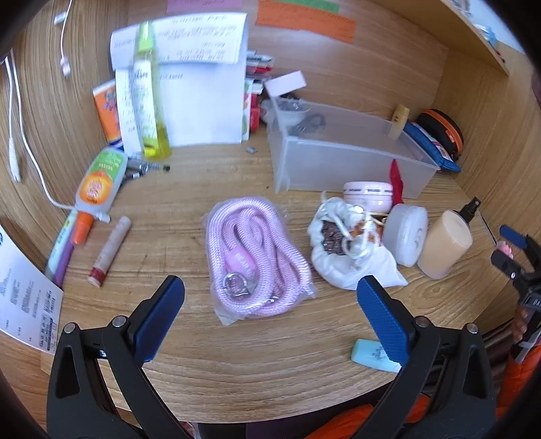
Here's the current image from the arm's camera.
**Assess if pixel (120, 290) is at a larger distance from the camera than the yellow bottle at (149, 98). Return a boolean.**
false

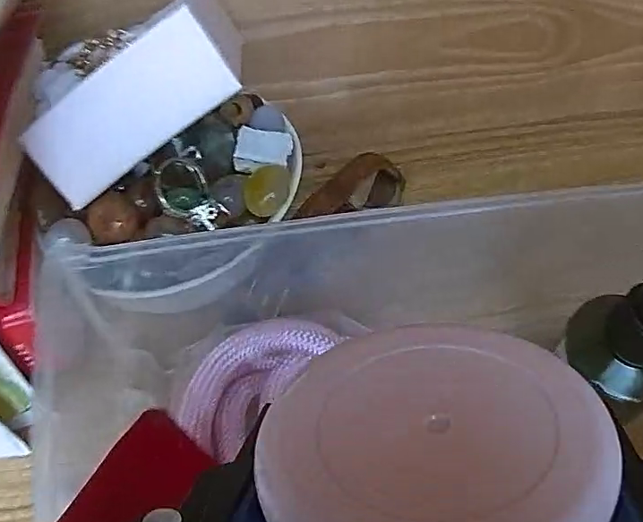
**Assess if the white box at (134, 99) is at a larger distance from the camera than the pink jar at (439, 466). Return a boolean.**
true

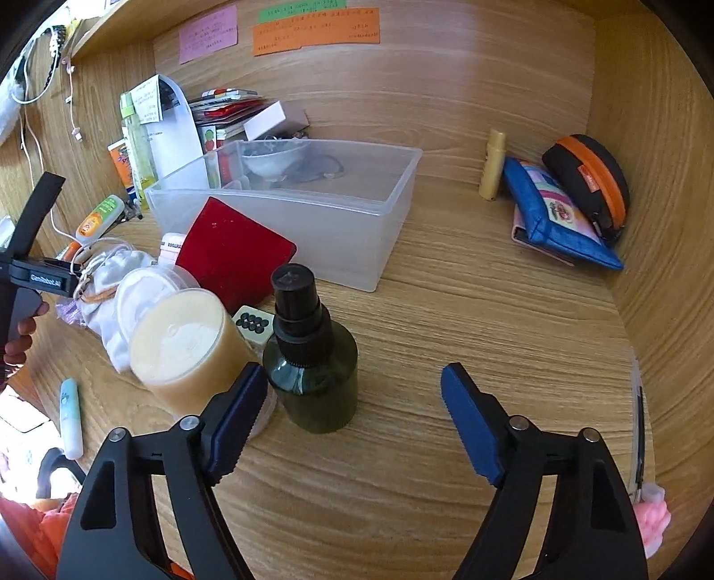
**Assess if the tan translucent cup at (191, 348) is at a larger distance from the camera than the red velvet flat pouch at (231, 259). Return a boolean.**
false

